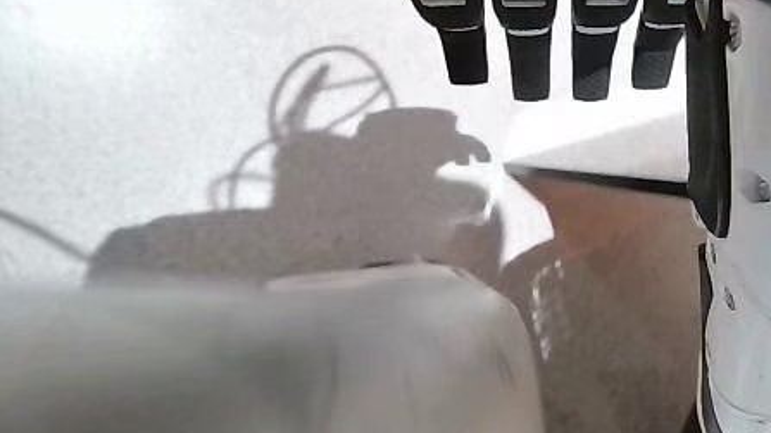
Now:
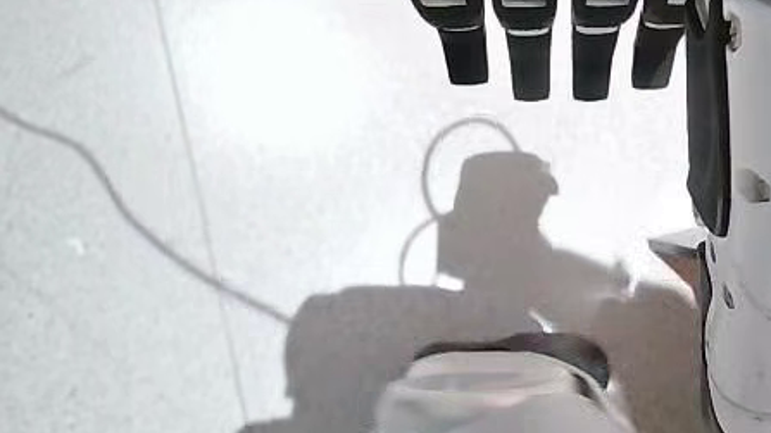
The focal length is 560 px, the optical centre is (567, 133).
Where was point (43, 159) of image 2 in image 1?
out of view
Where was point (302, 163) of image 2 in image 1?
[90, 84]
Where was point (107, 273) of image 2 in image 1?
out of view
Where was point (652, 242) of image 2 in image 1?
[508, 165]
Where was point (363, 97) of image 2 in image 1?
[167, 8]
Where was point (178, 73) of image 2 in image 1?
out of view
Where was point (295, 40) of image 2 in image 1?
out of view
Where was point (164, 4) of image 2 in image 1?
out of view
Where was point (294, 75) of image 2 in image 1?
out of view
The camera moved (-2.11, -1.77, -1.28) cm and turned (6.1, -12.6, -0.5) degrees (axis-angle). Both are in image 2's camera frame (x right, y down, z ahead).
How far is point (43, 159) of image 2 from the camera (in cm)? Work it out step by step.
In image 1: out of view, so can't triangulate
Estimated depth: about 49.4 cm
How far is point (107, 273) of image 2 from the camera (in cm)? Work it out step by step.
In image 1: out of view, so can't triangulate
Estimated depth: about 47.8 cm
